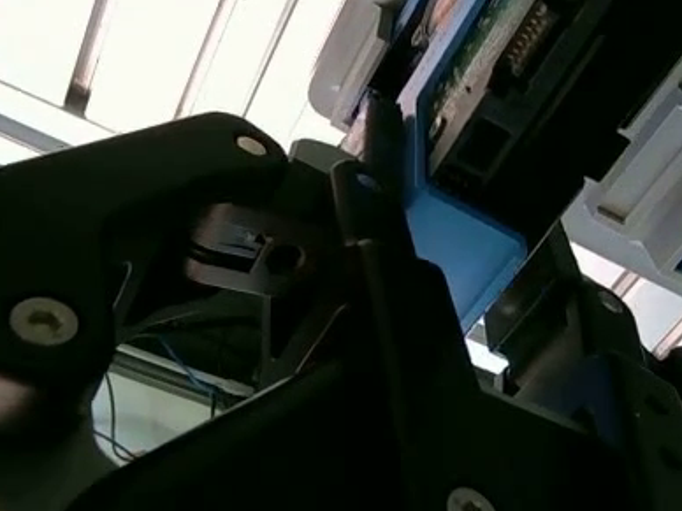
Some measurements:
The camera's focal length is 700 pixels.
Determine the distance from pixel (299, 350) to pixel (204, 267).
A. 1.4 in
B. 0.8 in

B

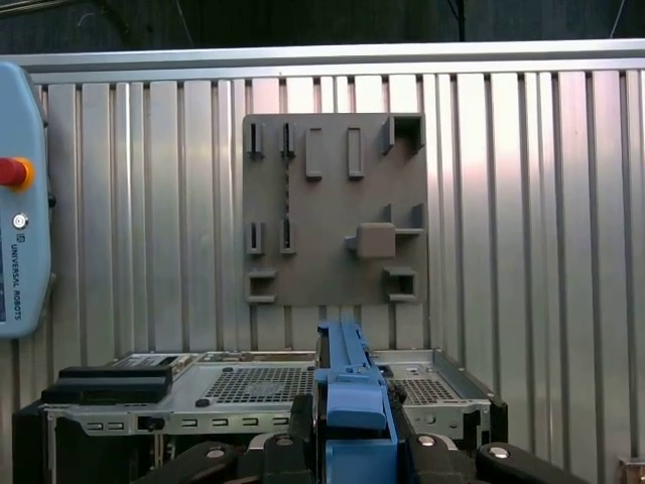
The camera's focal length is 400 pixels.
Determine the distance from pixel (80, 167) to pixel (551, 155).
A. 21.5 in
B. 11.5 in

A

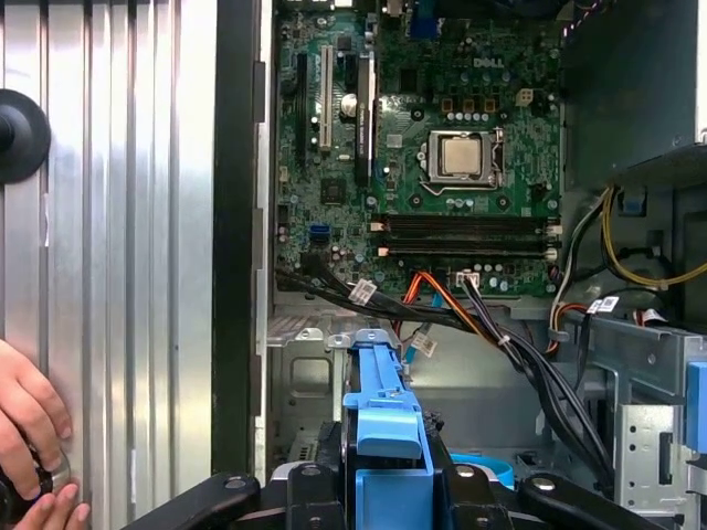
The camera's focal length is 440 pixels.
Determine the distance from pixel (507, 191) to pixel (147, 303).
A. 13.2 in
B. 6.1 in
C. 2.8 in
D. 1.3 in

A

